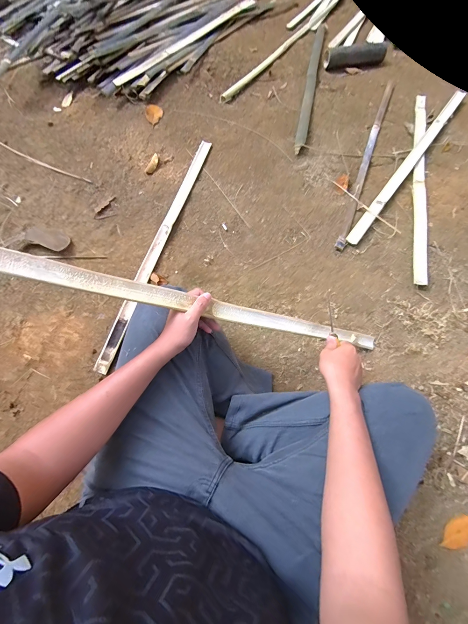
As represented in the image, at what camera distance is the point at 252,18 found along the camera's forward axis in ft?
4.580

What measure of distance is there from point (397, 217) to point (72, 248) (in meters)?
1.067

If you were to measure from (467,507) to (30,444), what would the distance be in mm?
867

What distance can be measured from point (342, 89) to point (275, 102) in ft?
0.961

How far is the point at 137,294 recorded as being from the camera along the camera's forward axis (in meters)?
0.448

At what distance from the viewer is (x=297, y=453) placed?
0.461 m

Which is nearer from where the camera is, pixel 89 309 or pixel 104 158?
pixel 89 309

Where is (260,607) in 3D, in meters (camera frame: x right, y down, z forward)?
(0.026, 0.282, 0.260)

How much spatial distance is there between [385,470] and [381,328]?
43.5 cm

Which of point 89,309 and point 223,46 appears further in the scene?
point 223,46

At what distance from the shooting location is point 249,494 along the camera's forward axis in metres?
0.428

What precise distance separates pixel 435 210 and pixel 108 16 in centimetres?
154.4

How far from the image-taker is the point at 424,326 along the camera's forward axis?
74.3cm

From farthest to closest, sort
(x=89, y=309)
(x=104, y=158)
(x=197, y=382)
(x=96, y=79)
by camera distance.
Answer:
(x=96, y=79) > (x=104, y=158) > (x=89, y=309) > (x=197, y=382)

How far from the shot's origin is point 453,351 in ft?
2.362

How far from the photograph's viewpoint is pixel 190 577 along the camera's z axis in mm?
252

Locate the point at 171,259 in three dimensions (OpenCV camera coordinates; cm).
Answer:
(-20.2, -16.8, 87.6)

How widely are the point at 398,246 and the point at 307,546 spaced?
2.695 ft

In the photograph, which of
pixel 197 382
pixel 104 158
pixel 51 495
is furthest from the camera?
pixel 104 158

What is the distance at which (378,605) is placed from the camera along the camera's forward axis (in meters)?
0.259

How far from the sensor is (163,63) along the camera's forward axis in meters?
1.168

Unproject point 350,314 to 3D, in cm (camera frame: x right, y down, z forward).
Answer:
(33.0, 0.6, 77.3)

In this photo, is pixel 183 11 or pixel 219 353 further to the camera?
pixel 183 11
